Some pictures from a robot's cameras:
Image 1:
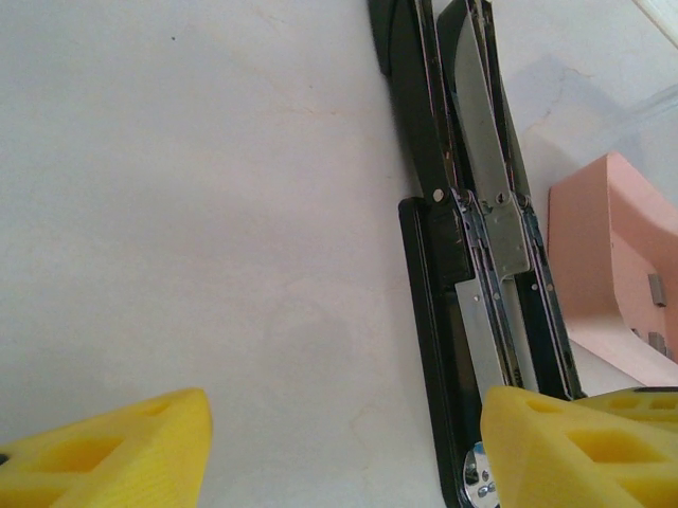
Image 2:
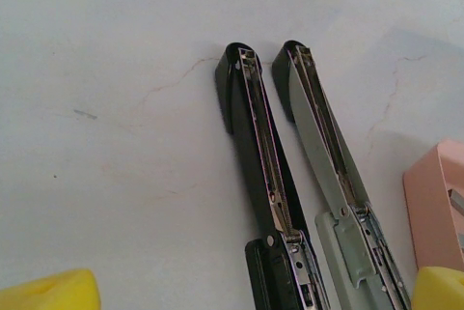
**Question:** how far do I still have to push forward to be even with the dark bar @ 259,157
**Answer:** About 5.3 inches

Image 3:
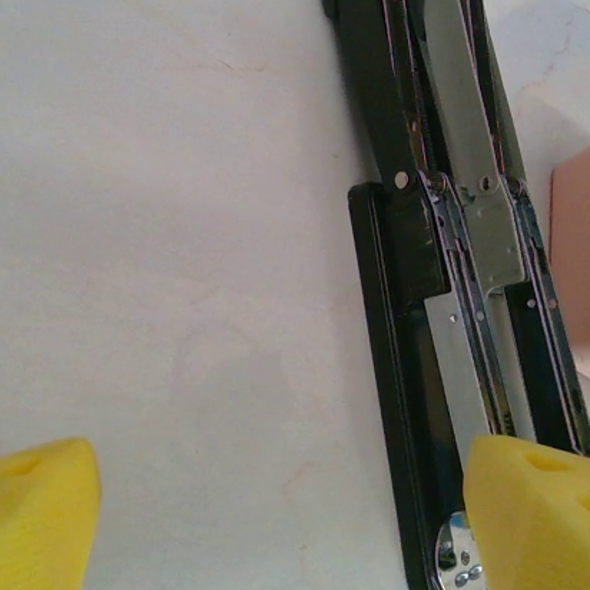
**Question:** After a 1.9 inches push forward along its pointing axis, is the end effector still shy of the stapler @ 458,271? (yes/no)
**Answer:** Yes

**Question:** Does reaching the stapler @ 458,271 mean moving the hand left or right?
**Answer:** Right

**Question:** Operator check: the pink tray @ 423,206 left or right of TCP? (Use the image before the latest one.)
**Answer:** Right

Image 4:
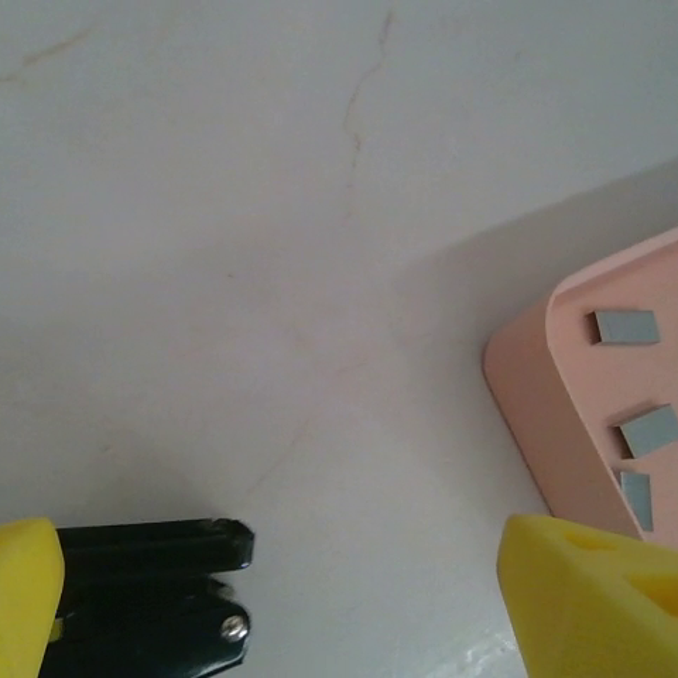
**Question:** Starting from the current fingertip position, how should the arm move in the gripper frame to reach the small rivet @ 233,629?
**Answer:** 0.4 inches left; 2.1 inches down; 0.9 inches forward

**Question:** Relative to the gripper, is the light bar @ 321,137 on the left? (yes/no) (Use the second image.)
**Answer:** No

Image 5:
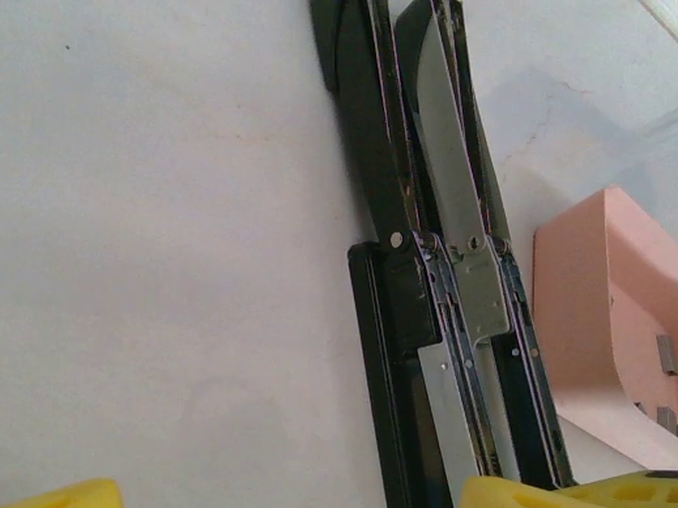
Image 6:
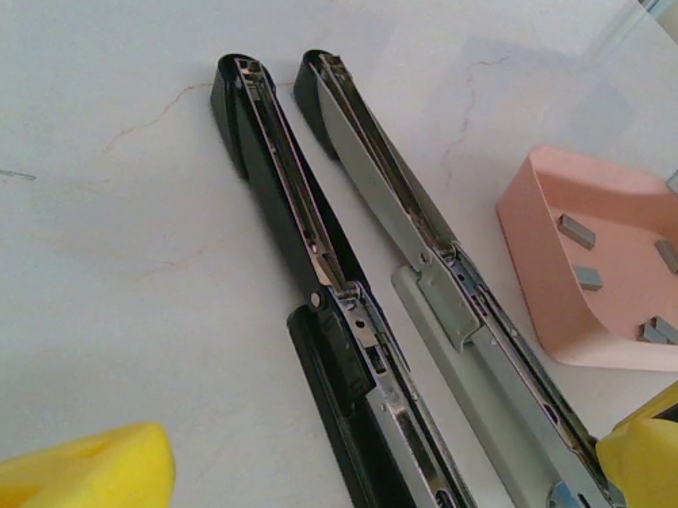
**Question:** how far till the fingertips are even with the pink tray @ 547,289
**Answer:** About 6.9 inches

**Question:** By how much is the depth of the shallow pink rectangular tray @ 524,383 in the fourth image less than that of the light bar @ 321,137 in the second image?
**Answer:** 3.3 inches

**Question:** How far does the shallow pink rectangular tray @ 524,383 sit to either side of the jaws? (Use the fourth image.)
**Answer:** 3.1 inches right

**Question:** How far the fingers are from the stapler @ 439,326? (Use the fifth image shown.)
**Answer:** About 4.3 inches

